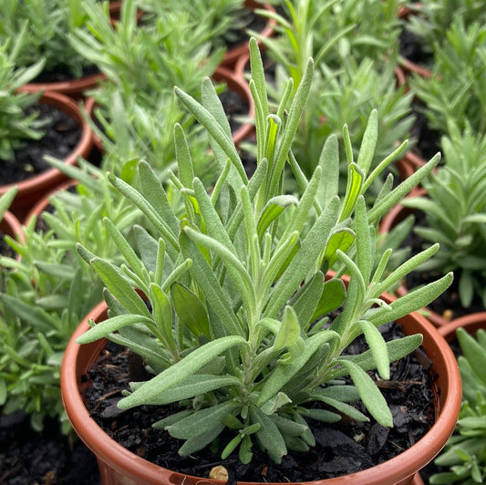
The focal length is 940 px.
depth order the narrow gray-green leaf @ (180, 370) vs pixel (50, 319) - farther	pixel (50, 319)
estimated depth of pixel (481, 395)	445 millimeters
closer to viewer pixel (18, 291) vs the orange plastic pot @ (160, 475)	the orange plastic pot @ (160, 475)
